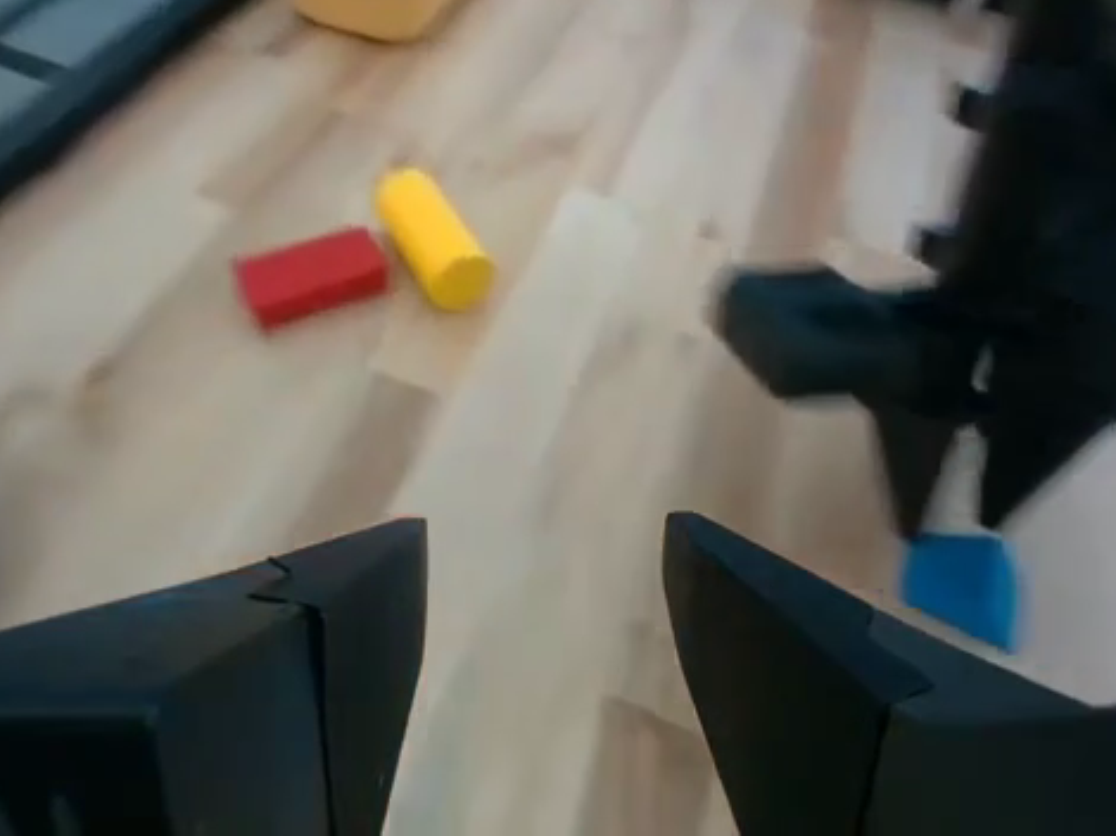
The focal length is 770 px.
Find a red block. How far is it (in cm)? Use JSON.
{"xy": [326, 274], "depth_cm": 31.8}
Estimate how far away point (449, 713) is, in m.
0.237
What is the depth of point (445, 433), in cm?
29.5
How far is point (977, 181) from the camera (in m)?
0.206
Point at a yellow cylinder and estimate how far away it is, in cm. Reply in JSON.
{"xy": [435, 243], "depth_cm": 31.7}
